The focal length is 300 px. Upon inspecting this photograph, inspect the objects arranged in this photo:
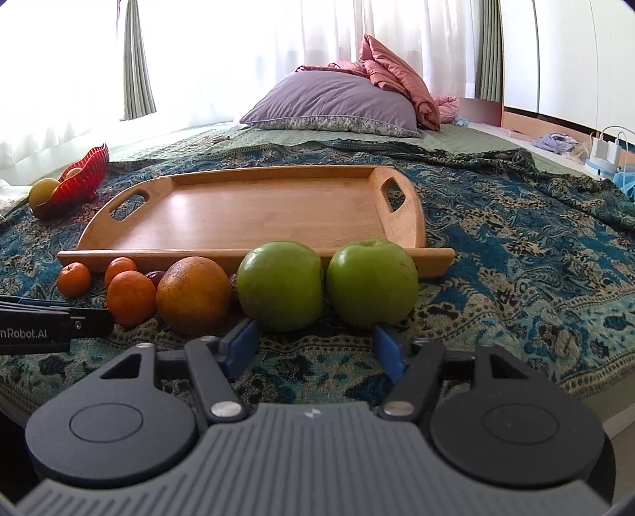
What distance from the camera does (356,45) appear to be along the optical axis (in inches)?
53.64

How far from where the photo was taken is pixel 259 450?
0.147 ft

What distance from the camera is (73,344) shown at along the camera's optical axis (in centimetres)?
15.2

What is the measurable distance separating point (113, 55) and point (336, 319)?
2.048 meters

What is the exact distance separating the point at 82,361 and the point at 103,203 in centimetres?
39.7

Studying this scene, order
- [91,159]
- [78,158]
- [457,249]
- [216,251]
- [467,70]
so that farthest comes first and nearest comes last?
[467,70]
[78,158]
[91,159]
[457,249]
[216,251]

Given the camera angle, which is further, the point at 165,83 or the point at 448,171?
the point at 165,83

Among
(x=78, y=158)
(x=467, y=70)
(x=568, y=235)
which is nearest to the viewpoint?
(x=568, y=235)

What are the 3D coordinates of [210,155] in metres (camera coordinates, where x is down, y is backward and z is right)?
(-0.221, -0.614, -0.235)

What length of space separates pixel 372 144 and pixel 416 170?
5.76 inches

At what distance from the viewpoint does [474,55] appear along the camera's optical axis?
130.7cm

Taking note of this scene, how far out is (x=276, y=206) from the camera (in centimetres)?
33.4

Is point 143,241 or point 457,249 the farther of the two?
point 143,241

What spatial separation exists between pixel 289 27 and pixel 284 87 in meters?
0.703

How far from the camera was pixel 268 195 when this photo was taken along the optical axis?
369mm

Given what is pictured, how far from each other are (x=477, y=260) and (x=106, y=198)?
57.9 cm

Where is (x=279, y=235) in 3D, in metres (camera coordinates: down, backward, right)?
(-0.017, -0.275, -0.032)

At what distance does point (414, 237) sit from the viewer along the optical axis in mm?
222

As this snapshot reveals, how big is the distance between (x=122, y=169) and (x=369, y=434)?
0.816 metres

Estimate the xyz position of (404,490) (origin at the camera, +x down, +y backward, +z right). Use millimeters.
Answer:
(38, -34, 14)

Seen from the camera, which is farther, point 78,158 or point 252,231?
point 78,158

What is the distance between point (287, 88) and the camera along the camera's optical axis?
3.361 feet

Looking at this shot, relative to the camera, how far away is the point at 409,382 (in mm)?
67
